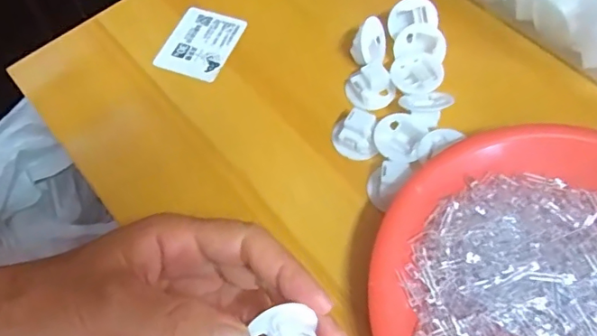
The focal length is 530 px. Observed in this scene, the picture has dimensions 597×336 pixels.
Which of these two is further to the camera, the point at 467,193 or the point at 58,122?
the point at 58,122

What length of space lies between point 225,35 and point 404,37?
0.426 feet

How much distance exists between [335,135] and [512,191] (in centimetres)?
11.0

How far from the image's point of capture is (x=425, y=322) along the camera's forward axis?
0.272m

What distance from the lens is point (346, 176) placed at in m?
0.330

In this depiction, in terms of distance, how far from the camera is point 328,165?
0.335m

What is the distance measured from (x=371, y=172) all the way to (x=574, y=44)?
0.522ft

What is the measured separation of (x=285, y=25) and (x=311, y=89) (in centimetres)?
6.0

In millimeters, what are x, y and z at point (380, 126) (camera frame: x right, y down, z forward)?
(50, -25, 330)

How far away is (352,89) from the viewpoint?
0.358 metres

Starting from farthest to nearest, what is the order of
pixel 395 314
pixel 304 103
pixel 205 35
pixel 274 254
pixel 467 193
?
pixel 205 35 > pixel 304 103 > pixel 467 193 > pixel 395 314 > pixel 274 254

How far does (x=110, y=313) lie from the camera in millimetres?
210

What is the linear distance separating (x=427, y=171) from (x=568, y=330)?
105 millimetres

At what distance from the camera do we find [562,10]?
13.63 inches

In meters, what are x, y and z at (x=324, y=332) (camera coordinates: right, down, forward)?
(0.011, 0.070, 0.228)

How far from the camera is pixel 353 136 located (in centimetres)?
33.3

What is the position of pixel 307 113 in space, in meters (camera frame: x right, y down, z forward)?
(0.006, -0.036, 0.355)

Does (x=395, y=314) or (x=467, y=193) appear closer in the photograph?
(x=395, y=314)

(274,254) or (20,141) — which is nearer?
(274,254)

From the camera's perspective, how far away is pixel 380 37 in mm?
363

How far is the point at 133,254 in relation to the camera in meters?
0.232

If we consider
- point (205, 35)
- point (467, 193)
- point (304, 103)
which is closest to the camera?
point (467, 193)

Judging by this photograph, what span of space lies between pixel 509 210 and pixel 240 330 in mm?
167
